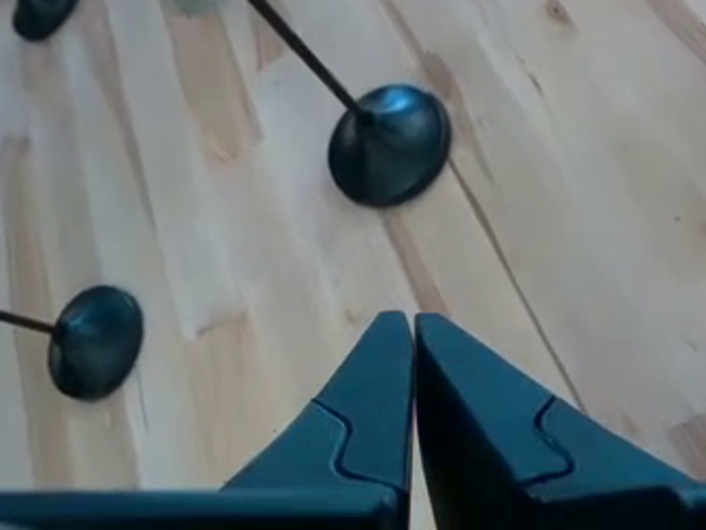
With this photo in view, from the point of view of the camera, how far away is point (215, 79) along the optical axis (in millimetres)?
441

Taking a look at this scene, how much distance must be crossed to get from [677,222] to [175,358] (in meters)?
0.264

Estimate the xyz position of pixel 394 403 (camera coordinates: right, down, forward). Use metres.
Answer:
(0.004, 0.015, 0.075)

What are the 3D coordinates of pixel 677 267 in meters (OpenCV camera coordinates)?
(0.133, 0.001, 0.281)

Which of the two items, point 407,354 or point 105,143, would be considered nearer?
point 407,354

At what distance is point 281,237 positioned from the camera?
378mm

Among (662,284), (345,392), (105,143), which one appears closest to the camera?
(345,392)

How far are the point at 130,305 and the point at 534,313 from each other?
0.766 ft

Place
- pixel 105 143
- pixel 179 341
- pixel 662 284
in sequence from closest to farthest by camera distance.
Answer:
1. pixel 662 284
2. pixel 179 341
3. pixel 105 143

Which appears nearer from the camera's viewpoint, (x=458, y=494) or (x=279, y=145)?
(x=458, y=494)

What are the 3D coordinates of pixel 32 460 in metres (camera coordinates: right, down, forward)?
(-0.188, 0.115, 0.412)

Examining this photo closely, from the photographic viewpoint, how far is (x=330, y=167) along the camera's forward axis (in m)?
0.371

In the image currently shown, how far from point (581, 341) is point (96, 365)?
262mm

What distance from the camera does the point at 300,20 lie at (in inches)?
16.65

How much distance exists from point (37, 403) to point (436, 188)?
0.907ft

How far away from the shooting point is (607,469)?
0.200ft

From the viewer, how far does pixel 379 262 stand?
1.134 ft

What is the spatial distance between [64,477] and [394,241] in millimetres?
232

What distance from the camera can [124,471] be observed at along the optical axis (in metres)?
0.379

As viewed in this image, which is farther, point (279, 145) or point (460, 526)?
point (279, 145)

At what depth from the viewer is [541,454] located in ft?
0.211

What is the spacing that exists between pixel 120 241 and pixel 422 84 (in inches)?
8.35

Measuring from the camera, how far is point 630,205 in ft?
0.974
